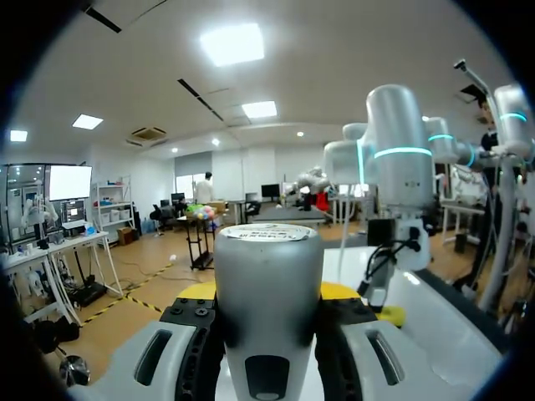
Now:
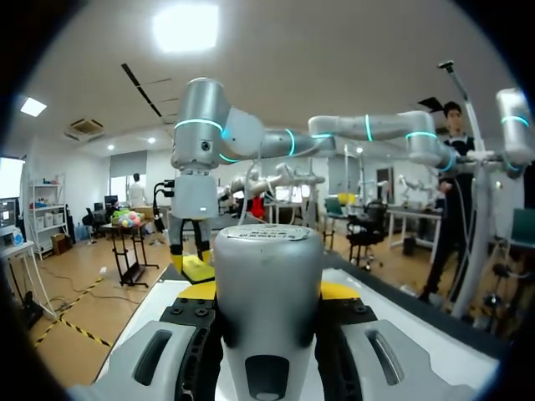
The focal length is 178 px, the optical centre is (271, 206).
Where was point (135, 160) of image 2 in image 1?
[199, 161]
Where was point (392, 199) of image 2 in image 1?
[449, 193]
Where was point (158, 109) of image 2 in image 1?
[220, 115]
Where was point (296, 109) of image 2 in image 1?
[350, 106]
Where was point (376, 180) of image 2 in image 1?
[435, 173]
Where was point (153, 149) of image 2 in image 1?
[217, 149]
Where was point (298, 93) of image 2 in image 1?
[349, 91]
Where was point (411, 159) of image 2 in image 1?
[435, 158]
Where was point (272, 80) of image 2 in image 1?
[323, 82]
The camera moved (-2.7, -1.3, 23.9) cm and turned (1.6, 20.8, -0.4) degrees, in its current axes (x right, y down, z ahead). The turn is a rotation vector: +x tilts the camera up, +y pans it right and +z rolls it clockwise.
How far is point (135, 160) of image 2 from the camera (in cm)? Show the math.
Match in image 1: (199, 161)
Lens distortion: too large to triangulate
Depth ≈ 375.4 cm
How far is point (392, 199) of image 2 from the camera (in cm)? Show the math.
Match in image 1: (449, 193)
Lens distortion: too large to triangulate
Depth ≈ 456.0 cm
